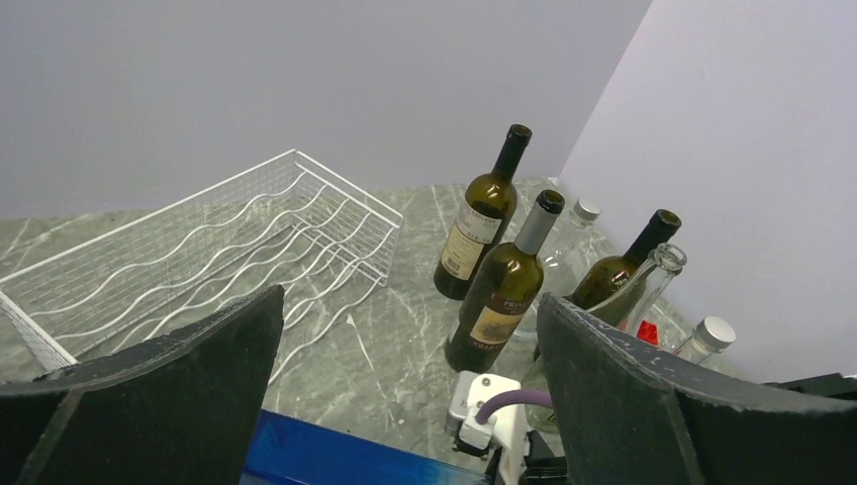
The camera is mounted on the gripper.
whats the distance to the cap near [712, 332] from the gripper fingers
41.4 cm
